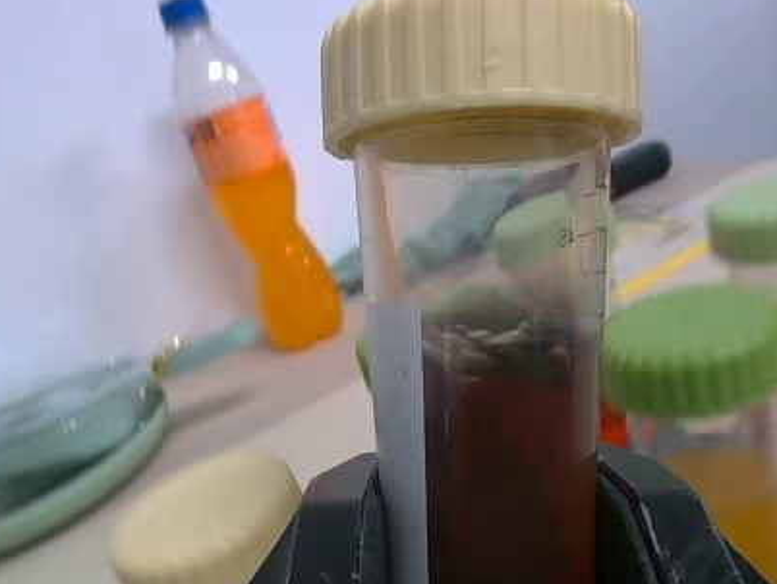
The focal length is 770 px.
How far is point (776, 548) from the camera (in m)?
0.151
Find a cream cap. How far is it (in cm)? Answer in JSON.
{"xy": [482, 57], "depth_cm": 6.6}
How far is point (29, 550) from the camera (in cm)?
41.3
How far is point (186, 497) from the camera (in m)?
0.139
